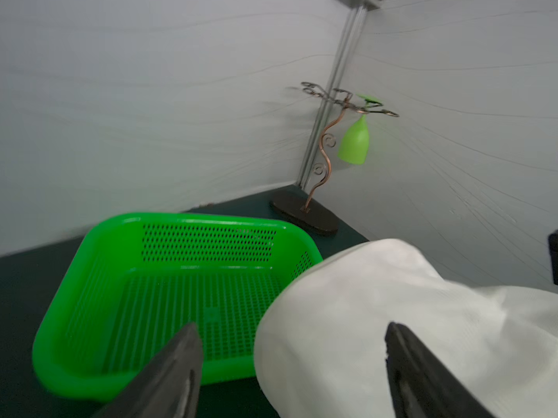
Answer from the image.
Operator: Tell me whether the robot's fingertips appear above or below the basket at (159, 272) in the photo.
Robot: below
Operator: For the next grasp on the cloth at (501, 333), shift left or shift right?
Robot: right
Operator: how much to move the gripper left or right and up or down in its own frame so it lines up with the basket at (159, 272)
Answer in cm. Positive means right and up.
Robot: -23.9, -24.4
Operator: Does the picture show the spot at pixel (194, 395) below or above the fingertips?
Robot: below
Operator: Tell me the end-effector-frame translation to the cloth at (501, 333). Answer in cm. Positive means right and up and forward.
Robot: 12.3, -5.5, 4.2
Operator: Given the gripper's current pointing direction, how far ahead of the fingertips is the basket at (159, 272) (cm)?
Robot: 29.3
